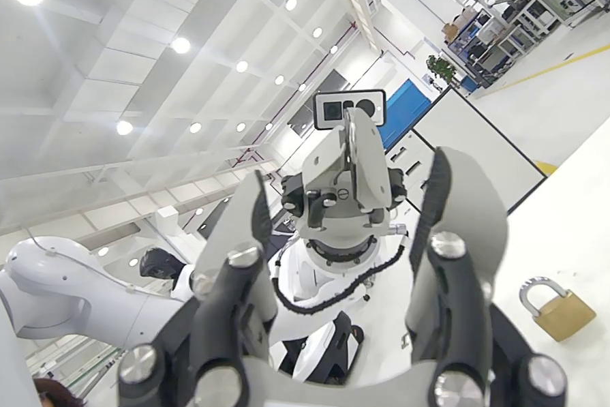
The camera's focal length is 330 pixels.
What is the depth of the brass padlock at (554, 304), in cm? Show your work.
Physical size ≈ 4.2 cm
Edge pixels: (536, 323), (569, 290)
Size in the image = √((569 − 536)² + (323 − 290)²) = 47 px
Depth = focal length × physical size / size in the image = 330 × 4.2 / 47 = 29.5 cm
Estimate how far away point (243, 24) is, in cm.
435.3
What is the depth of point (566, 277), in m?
0.344
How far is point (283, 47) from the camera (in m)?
5.520
